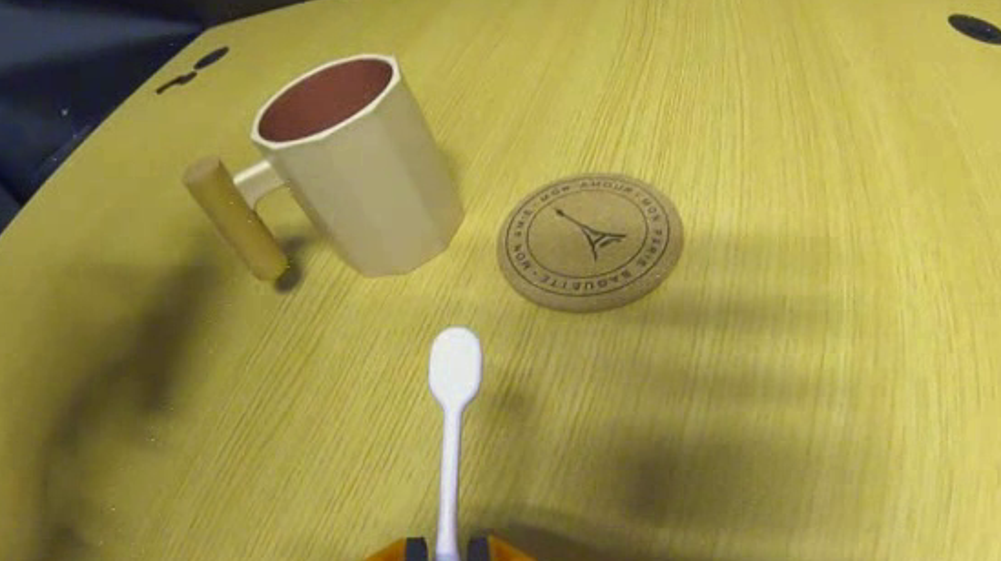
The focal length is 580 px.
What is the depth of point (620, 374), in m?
0.221
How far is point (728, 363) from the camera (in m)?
0.205
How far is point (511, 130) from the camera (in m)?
0.358
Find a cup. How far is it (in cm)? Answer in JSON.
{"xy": [352, 155], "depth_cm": 25.1}
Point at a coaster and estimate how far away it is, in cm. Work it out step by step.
Pixel: (595, 223)
Endpoints: (500, 242), (681, 242)
Size in pixels = 681 − 500 = 181 px
Real size ≈ 8.9 cm
Depth = focal length × real size / size in pixels = 580 × 8.9 / 181 = 28.5 cm
